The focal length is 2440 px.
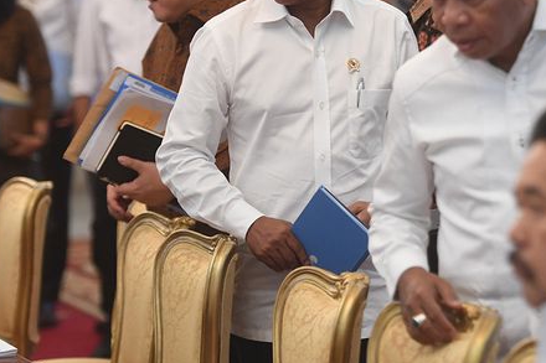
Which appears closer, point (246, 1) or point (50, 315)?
point (246, 1)

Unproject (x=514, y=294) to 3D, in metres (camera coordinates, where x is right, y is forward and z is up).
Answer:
(0.40, 4.00, -0.19)

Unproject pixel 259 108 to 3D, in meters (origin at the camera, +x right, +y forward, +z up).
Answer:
(-0.03, 5.29, 0.16)

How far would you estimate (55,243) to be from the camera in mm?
10941

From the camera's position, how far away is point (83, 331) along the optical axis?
420 inches

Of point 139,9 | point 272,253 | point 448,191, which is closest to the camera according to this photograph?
point 448,191

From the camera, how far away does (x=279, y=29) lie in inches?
209

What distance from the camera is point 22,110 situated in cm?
1036

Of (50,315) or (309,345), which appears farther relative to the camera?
(50,315)

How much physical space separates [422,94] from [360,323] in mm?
594

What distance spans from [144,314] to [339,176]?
28.3 inches

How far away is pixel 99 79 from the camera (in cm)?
1053

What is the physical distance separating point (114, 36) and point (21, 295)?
3.65 m

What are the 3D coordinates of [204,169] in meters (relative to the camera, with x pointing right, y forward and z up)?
(-0.15, 5.25, 0.03)

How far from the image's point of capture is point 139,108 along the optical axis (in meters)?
5.71

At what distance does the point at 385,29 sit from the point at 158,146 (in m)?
0.71

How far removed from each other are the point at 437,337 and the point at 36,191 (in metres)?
2.85

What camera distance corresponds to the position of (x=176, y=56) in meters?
6.00

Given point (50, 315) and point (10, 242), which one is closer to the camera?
point (10, 242)

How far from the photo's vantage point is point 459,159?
157 inches

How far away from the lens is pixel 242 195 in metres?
5.33

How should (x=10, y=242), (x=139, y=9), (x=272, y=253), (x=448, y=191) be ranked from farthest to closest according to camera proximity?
1. (x=139, y=9)
2. (x=10, y=242)
3. (x=272, y=253)
4. (x=448, y=191)

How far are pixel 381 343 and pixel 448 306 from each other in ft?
1.10
